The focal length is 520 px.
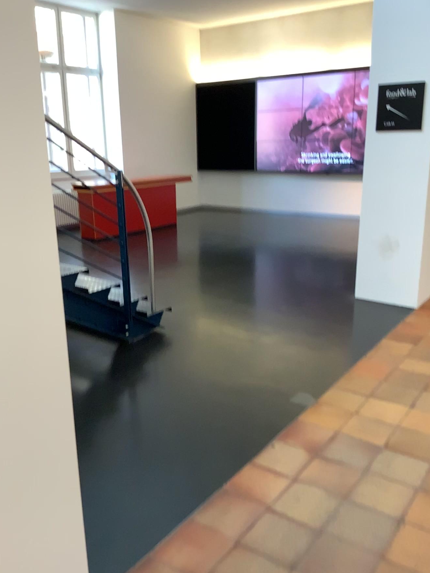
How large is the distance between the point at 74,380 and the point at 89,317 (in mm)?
574

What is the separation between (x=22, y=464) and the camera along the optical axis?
4.92 feet

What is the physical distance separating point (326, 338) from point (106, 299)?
1764 mm

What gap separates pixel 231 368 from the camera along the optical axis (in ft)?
12.0

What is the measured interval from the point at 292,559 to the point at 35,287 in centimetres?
140

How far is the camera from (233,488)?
2.42 meters

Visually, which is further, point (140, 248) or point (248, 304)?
point (248, 304)

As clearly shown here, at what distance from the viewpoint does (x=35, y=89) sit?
1356 millimetres

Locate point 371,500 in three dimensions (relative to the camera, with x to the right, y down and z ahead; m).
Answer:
(0.68, 0.94, 2.32)

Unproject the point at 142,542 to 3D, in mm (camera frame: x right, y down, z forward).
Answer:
(-286, 1016, 2095)

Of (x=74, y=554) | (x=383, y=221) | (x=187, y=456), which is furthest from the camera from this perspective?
(x=383, y=221)

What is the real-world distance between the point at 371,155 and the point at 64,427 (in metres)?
4.03

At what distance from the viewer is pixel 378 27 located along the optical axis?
14.6 ft

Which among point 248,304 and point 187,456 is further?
point 248,304

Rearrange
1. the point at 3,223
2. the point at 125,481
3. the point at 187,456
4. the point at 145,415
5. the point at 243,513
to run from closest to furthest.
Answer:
the point at 3,223 < the point at 243,513 < the point at 125,481 < the point at 187,456 < the point at 145,415

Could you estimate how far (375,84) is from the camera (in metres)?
4.60

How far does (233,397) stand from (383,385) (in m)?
0.99

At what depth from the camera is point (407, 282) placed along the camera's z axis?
4860 mm

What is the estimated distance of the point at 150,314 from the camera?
417cm

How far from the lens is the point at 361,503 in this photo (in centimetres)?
230

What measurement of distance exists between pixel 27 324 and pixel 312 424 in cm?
196

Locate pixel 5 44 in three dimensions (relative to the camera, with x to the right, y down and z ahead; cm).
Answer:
(-51, -59, 126)

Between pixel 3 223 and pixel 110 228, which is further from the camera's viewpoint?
pixel 110 228
